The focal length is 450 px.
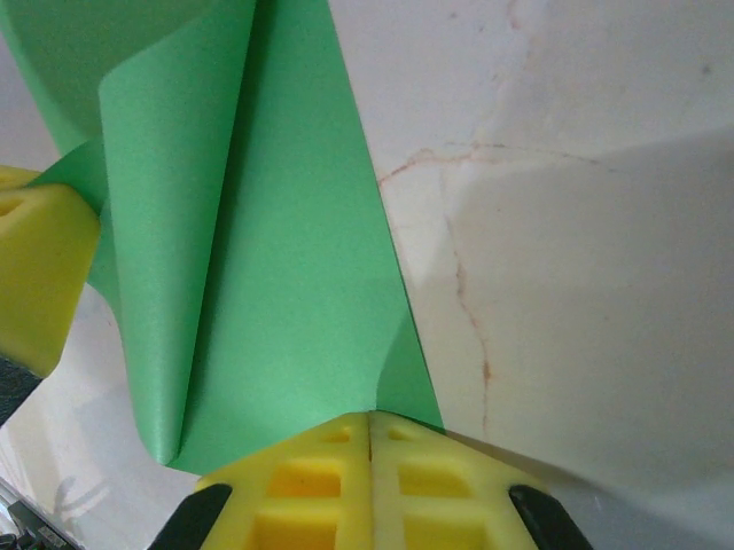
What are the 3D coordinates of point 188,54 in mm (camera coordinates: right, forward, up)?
(-26, 66, 33)

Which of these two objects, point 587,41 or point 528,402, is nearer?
point 587,41

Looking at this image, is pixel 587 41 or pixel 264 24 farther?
pixel 264 24

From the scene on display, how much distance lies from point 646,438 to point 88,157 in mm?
117

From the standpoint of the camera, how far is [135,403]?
0.12 metres

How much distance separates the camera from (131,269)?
0.303ft

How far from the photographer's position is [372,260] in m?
0.08

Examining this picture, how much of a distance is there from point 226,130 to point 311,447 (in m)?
0.06

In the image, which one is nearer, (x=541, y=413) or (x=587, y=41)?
(x=587, y=41)

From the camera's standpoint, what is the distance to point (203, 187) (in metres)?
0.08

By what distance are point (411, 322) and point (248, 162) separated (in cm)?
4.2

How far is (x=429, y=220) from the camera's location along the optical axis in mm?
69

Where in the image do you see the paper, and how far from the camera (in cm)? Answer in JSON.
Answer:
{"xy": [276, 253], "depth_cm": 8.8}

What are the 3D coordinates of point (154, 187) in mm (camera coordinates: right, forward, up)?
(-37, 79, 15)

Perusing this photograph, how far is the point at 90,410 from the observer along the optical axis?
200 millimetres

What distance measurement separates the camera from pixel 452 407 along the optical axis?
7.9 cm

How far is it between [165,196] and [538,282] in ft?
0.21

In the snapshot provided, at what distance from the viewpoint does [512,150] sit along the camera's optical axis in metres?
0.06
